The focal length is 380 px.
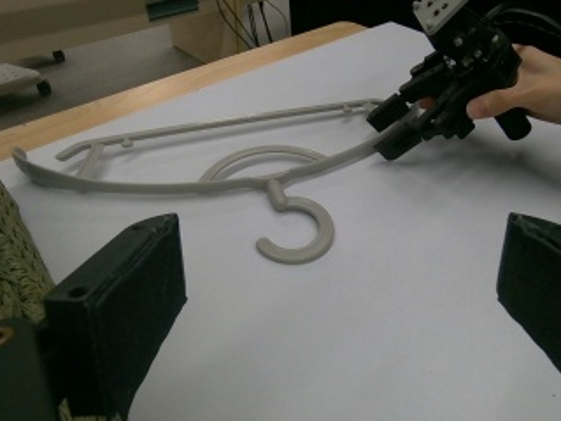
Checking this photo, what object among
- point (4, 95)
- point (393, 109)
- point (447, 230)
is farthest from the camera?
point (4, 95)

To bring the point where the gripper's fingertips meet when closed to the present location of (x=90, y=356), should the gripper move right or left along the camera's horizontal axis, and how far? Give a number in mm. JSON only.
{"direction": "left", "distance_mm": 48}

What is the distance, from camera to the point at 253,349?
23.2 centimetres

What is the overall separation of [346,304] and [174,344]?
112 mm

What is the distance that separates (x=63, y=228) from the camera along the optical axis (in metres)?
0.306

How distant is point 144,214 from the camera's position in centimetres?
31.6

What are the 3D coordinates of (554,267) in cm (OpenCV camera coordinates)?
(5.6, 1.2, 7.4)

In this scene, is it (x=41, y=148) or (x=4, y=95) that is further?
(x=4, y=95)

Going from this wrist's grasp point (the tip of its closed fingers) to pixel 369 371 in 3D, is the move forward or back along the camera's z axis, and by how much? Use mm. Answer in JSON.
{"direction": "forward", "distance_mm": 108}

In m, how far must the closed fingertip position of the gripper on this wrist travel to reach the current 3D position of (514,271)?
0.048

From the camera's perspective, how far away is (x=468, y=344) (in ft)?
0.756

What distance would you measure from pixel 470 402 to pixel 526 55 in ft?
0.937

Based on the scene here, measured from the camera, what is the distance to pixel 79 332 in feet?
0.209

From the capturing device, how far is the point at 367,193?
0.333 m

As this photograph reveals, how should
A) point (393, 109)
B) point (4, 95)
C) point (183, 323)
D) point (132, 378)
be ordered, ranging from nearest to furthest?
point (132, 378) → point (183, 323) → point (393, 109) → point (4, 95)

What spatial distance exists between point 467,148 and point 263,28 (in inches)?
68.83

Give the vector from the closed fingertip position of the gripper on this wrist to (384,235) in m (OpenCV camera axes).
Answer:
(0.066, 0.013, 0.184)

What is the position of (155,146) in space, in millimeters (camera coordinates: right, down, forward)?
(-124, -64, 385)

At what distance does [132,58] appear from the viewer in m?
1.957

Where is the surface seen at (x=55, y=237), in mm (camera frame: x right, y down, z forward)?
(-171, 21, 299)

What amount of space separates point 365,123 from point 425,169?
9.3 centimetres

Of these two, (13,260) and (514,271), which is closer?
(514,271)

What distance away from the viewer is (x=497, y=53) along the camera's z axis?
288 millimetres

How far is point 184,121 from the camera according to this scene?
417 mm

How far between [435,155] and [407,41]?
30.4cm

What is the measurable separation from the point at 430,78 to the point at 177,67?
1765mm

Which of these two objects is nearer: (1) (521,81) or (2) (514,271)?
(2) (514,271)
